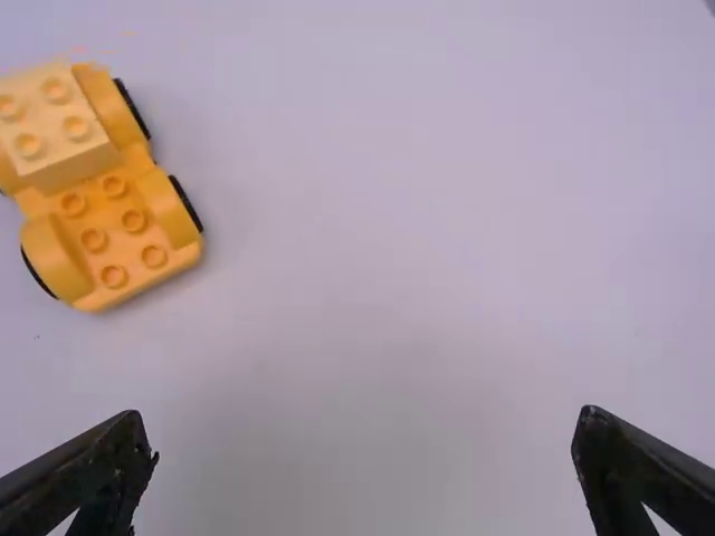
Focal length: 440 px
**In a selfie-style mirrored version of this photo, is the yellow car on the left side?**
no

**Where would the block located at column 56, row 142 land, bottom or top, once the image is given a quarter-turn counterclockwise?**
bottom

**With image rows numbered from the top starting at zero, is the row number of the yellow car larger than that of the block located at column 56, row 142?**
yes

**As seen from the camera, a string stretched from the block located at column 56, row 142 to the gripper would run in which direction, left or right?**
right

